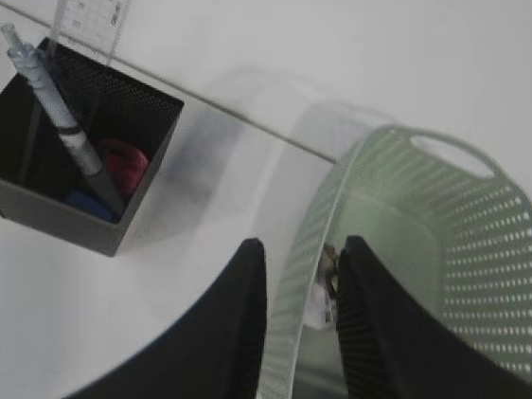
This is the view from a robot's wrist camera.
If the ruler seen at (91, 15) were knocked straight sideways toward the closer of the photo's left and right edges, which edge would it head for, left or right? left
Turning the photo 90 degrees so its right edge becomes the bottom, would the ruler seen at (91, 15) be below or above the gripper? above
